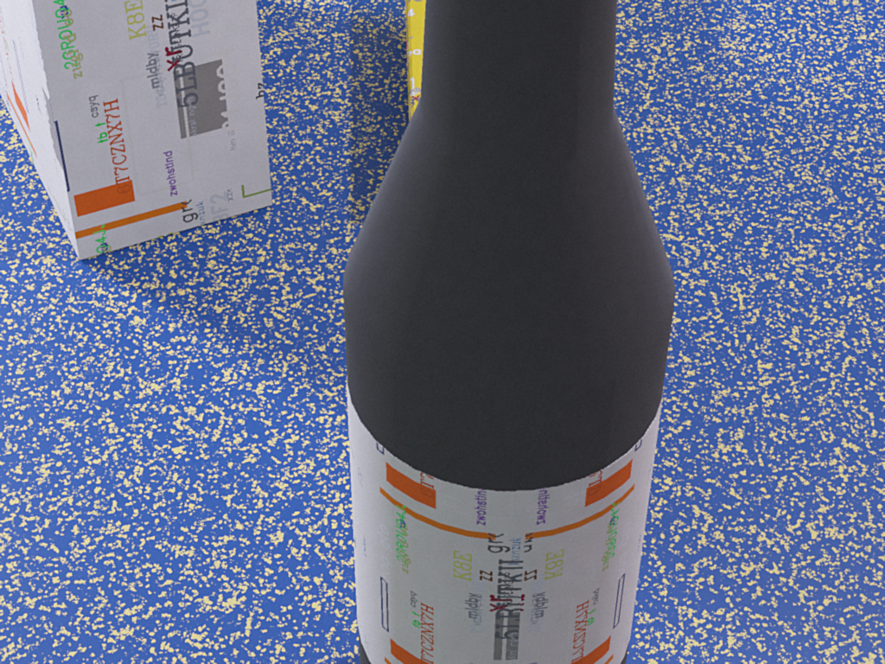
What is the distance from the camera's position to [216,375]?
0.493 m

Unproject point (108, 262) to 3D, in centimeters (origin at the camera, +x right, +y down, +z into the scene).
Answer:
(-10.0, -2.1, 52.7)

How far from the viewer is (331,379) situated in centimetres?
49.3

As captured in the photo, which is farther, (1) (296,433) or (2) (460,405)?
(1) (296,433)

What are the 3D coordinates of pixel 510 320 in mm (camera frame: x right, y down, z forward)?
(11, -2, 290)

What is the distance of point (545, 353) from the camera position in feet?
0.962

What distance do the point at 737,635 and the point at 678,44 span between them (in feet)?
0.819

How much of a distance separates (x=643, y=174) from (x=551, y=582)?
0.819ft

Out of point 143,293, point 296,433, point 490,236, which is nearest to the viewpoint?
point 490,236

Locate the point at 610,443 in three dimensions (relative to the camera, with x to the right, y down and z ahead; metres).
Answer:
(0.030, 0.020, 0.313)

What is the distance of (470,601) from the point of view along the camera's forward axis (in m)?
0.336

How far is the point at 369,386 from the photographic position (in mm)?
313

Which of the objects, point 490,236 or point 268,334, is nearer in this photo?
point 490,236

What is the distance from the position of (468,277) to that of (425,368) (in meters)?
0.019

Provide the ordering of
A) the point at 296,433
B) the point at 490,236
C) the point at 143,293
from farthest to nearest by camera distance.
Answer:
the point at 143,293, the point at 296,433, the point at 490,236

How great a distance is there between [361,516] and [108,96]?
196 millimetres

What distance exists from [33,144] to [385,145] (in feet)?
0.364

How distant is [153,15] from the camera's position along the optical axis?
48.2cm

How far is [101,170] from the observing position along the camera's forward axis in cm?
50.9

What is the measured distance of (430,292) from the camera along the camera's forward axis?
293mm

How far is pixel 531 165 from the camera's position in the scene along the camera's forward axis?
0.916 feet

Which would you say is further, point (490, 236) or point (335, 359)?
point (335, 359)

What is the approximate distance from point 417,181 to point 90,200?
0.245 m
